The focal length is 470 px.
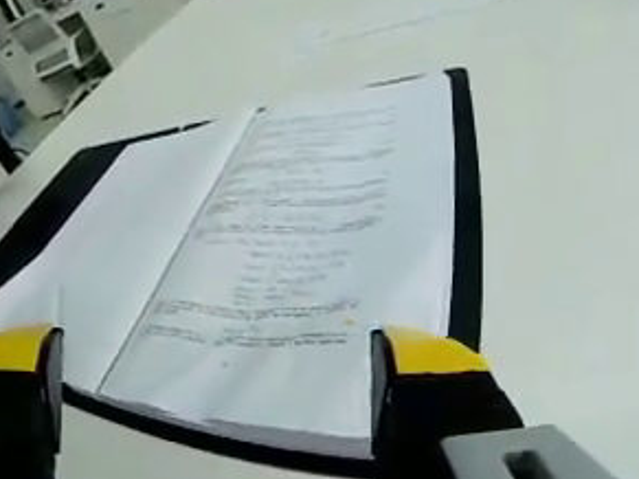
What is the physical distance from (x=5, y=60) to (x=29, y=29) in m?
0.390

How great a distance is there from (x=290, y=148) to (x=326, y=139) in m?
0.029

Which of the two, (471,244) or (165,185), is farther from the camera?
(165,185)

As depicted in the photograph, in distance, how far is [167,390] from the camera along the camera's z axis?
0.232 metres

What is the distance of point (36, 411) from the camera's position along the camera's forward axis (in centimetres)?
7.0

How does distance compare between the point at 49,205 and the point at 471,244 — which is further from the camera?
the point at 49,205

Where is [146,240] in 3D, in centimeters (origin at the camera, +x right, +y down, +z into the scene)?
(-13.3, 0.3, 34.5)

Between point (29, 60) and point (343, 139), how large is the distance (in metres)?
3.410

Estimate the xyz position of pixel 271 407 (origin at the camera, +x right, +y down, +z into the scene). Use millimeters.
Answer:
(-18, 78, 205)

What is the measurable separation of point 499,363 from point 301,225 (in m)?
0.152

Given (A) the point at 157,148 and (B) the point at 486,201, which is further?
(A) the point at 157,148

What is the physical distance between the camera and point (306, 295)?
0.252 m

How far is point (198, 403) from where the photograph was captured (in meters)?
0.220

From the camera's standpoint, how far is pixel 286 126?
1.278 feet

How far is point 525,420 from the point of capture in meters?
0.174

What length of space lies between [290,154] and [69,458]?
0.874ft

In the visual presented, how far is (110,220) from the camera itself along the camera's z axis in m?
0.389

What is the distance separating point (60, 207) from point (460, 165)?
1.340ft

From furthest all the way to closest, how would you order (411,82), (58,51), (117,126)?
1. (58,51)
2. (117,126)
3. (411,82)

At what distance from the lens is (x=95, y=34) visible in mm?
2500

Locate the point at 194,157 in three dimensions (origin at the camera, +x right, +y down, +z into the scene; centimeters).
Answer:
(-11.6, -7.6, 41.6)

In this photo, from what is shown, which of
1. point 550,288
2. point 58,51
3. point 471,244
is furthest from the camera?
point 58,51

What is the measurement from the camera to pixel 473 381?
0.087 metres
